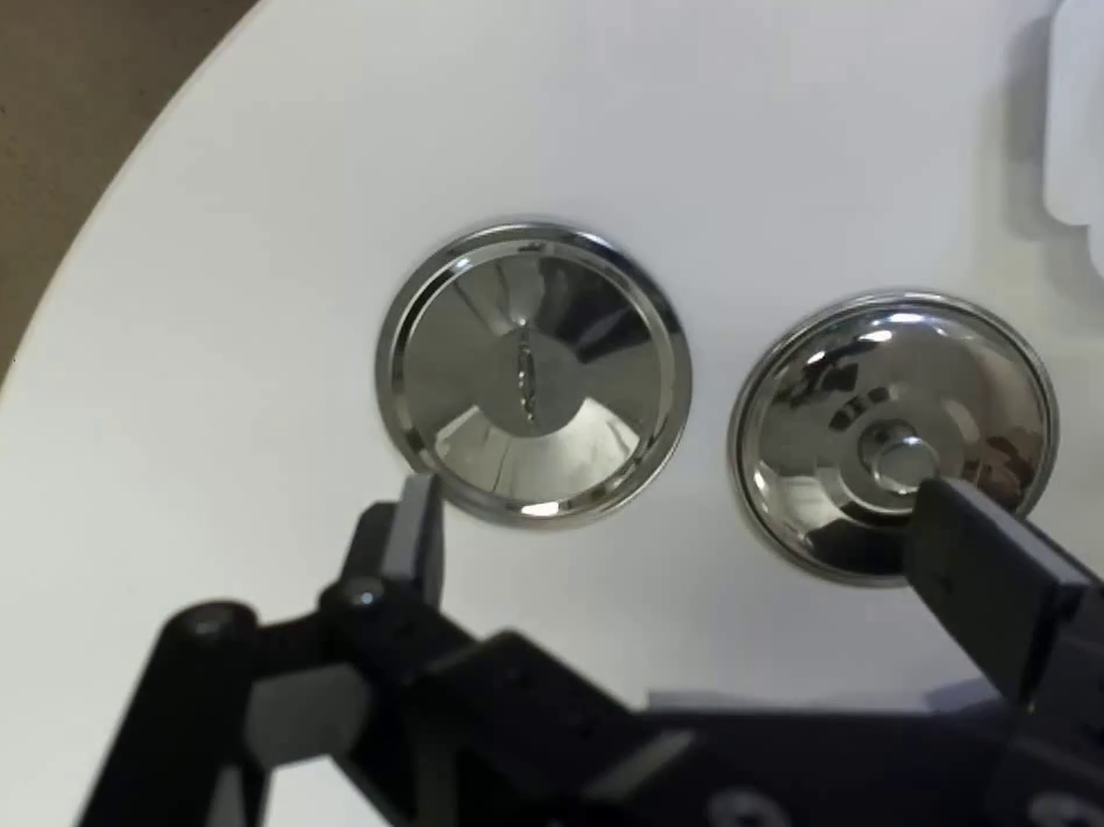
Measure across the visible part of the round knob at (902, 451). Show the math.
True size ≈ 1.9 cm
Opposite edges: (870, 476), (922, 438)
Size in the image = √((922 - 870)² + (476 - 438)²) = 64 px
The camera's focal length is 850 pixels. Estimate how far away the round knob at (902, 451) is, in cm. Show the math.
Distance from the camera = focal length × true size / size in the image = 850 × 1.9 / 64 = 25.2 cm
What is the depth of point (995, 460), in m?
0.264
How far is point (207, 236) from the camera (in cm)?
28.0
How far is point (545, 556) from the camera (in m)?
0.298
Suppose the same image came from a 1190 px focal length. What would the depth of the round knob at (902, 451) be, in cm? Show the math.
Distance from the camera = focal length × true size / size in the image = 1190 × 1.9 / 64 = 35.3 cm
